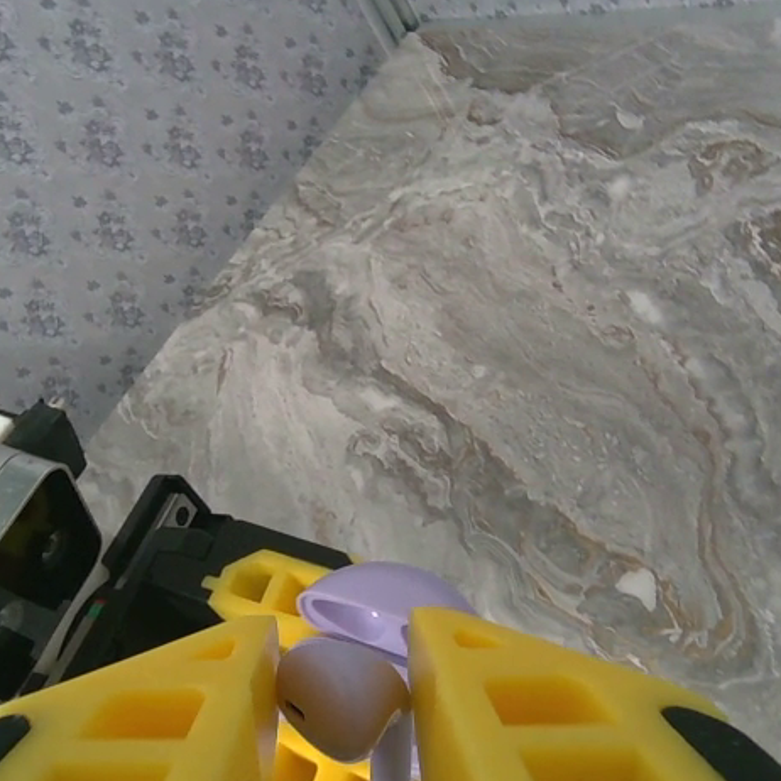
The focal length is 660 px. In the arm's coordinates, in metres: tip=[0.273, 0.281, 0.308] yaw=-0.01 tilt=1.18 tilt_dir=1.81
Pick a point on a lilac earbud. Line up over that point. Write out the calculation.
Lilac earbud: pixel (333, 704)
Spot straight below the gripper: (342, 641)
Offset right in the image ≈ 0.001 m
Offset up in the image ≈ -0.009 m
Image right, in the arm's axes = (cos(yaw), sin(yaw)) = (cos(-0.01), sin(-0.01)) = (1.000, -0.010)
Image up, in the arm's axes = (-sin(yaw), cos(yaw)) = (0.010, 1.000)
Move = offset right · image right + offset up · image up = 0.001 · (1.000, -0.010) + (-0.009) · (0.010, 1.000) = (0.001, -0.009) m
Target = tip + move = (0.273, 0.281) + (0.001, -0.009) = (0.274, 0.272) m
Distance to move = √(0.001² + (-0.009)²) = 0.009 m
Lined up before moving (within 0.02 m)? 0.009 < 0.02, so yes
